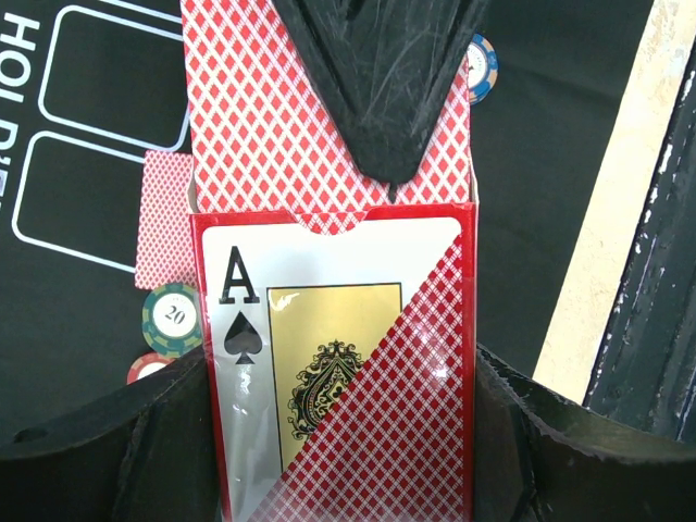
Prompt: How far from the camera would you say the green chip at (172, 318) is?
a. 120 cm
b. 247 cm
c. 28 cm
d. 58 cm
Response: c

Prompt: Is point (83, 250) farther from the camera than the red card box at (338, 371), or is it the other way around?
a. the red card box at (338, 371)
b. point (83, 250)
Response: b

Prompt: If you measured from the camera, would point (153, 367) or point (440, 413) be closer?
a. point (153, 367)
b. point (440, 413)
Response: b

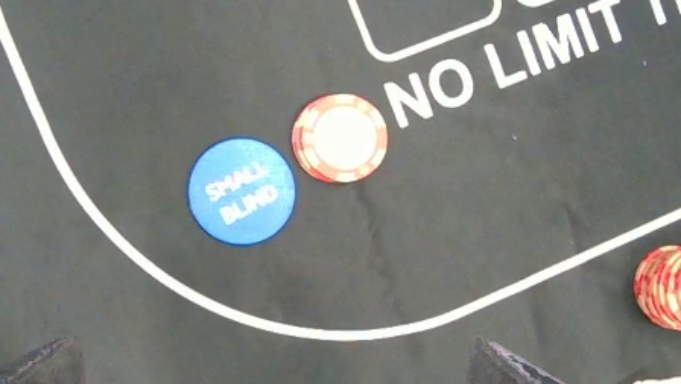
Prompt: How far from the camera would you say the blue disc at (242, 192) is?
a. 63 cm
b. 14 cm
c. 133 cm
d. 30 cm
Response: d

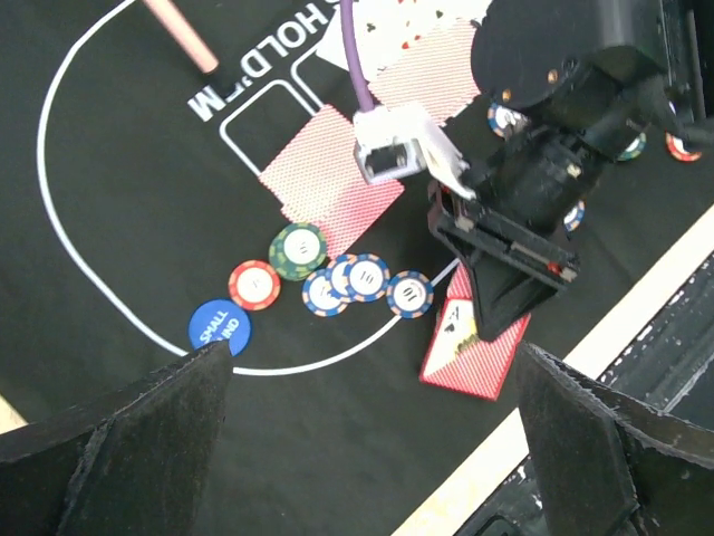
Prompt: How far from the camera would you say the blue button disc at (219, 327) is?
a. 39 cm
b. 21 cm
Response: a

